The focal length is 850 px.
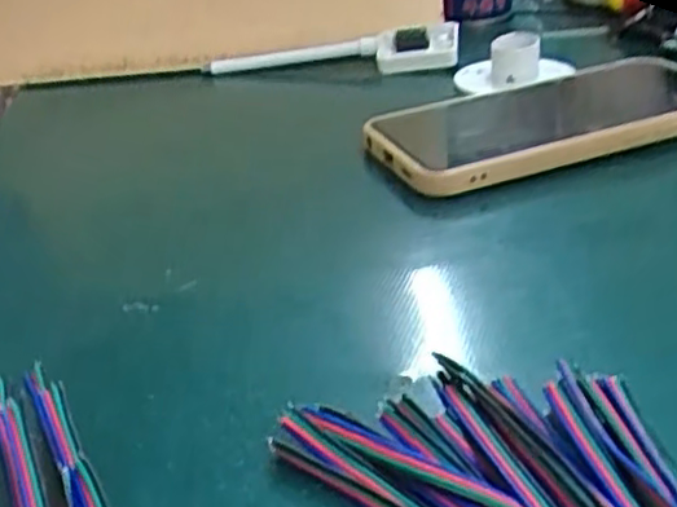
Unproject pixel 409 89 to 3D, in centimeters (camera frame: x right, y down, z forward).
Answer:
(4.0, -9.1, 47.4)

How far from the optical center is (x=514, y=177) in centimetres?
33.5

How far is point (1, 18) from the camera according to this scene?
0.527 meters

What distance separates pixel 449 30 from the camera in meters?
0.435

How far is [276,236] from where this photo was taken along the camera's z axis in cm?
56.4

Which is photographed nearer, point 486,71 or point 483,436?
point 483,436

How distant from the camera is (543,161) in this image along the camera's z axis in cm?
33.5

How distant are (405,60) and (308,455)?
11.24 inches

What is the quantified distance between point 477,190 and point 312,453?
0.153 meters

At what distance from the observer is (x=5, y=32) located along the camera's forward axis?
21.24 inches

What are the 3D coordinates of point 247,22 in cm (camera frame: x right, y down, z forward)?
(-4.9, -12.4, 45.5)

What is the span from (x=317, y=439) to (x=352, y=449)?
1.0cm

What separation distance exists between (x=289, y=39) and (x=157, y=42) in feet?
0.249

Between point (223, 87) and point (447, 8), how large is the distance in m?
0.149

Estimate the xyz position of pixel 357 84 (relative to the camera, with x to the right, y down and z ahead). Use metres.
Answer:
(0.011, -0.097, 0.490)

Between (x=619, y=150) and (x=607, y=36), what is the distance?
0.160m

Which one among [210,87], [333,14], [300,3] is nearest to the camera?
[300,3]

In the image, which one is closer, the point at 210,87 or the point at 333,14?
the point at 333,14

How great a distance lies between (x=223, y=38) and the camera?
49.0 cm

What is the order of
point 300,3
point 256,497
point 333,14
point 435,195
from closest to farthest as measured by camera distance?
1. point 256,497
2. point 435,195
3. point 300,3
4. point 333,14

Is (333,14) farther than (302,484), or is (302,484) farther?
(333,14)

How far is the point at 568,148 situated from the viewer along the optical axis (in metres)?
0.337

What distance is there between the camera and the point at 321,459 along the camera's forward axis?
215mm
